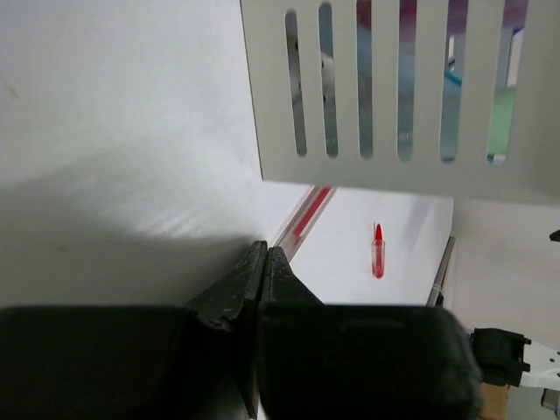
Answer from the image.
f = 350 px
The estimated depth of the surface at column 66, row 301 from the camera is 8.5 cm.
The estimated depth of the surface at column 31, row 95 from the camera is 7.4 cm.
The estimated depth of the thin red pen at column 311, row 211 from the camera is 19.0 cm.
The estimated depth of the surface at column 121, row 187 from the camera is 9.4 cm.
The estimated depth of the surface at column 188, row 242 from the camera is 11.7 cm.
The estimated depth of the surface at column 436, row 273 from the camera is 66.9 cm.
